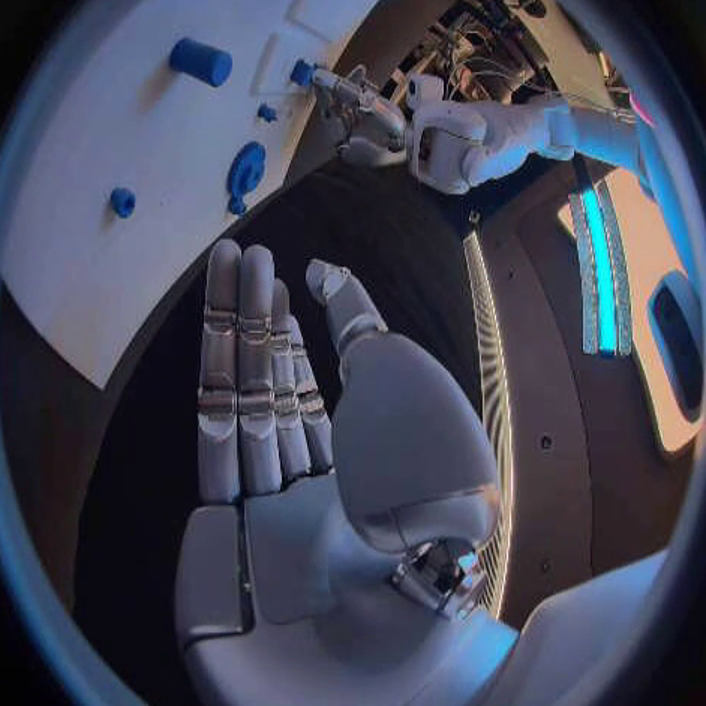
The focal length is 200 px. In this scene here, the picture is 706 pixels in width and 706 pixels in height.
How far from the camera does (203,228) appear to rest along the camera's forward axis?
17.6cm

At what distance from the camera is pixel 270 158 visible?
22.4 centimetres

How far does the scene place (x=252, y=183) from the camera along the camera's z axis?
0.19 m

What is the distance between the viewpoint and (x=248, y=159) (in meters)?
0.17

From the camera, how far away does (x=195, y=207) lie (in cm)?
14.3

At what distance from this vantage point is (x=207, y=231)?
7.44 inches

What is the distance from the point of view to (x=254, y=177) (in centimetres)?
18.9

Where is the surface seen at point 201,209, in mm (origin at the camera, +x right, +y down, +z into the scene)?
(-158, -122, 153)

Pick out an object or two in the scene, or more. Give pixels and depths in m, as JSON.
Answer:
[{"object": "round blue knob", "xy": [245, 171], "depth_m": 0.175}]

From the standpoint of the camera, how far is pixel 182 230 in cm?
14.1
